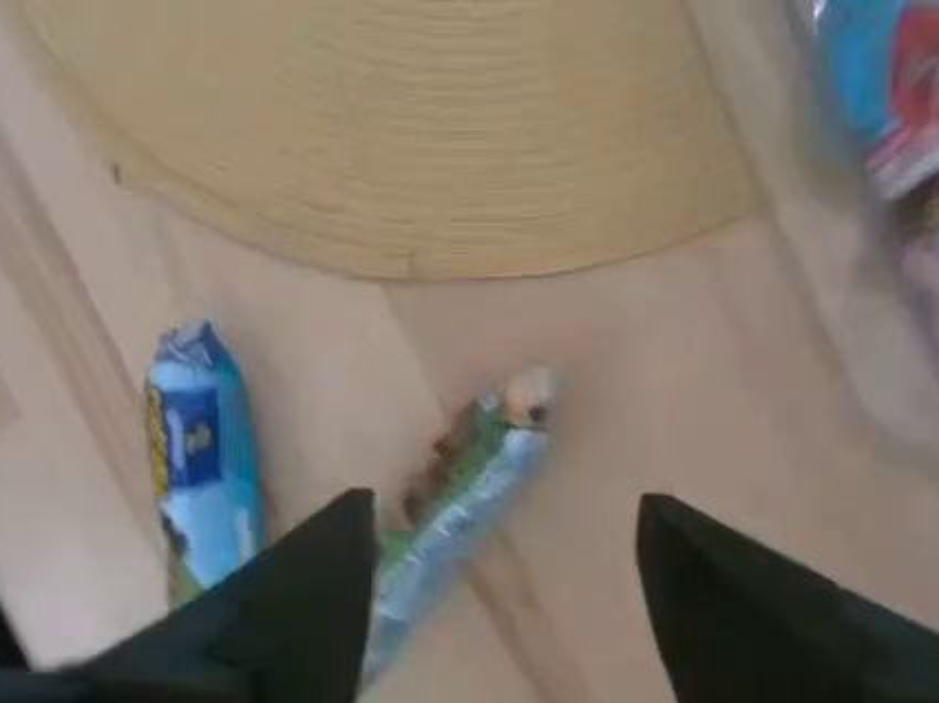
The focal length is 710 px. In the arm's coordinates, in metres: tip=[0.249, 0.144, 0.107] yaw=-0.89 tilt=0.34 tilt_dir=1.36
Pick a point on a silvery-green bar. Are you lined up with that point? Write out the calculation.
Silvery-green bar: at (462, 513)
Spot straight below the gripper: (566, 418)
Offset right in the image ≈ -0.027 m
Offset up in the image ≈ -0.024 m
Image right, in the arm's axes = (cos(yaw), sin(yaw)) = (cos(-0.89), sin(-0.89)) = (0.629, -0.777)
Image up, in the arm's axes = (-sin(yaw), cos(yaw)) = (0.777, 0.629)
Move = offset right * image right + offset up * image up = -0.027 * (0.629, -0.777) + (-0.024) * (0.777, 0.629) = (-0.036, 0.006) m
Goal = tip + move = (0.249, 0.144) + (-0.036, 0.006) = (0.213, 0.150) m
Length of the move = sqrt((-0.036)^2 + 0.006^2) = 0.036 m
Lined up (within 0.02 m)? 0.036 >= 0.02, so no
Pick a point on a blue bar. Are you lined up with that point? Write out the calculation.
Blue bar: at (202, 474)
Spot straight below the gripper: (566, 418)
Offset right in the image ≈ -0.110 m
Offset up in the image ≈ -0.017 m
Image right, in the arm's axes = (cos(yaw), sin(yaw)) = (cos(-0.89), sin(-0.89)) = (0.629, -0.777)
Image up, in the arm's axes = (-sin(yaw), cos(yaw)) = (0.777, 0.629)
Move = offset right * image right + offset up * image up = -0.110 * (0.629, -0.777) + (-0.017) * (0.777, 0.629) = (-0.082, 0.075) m
Goal = tip + move = (0.249, 0.144) + (-0.082, 0.075) = (0.167, 0.219) m
Length of the move = sqrt((-0.082)^2 + 0.075^2) = 0.111 m
Lined up (within 0.02 m)? 0.111 >= 0.02, so no
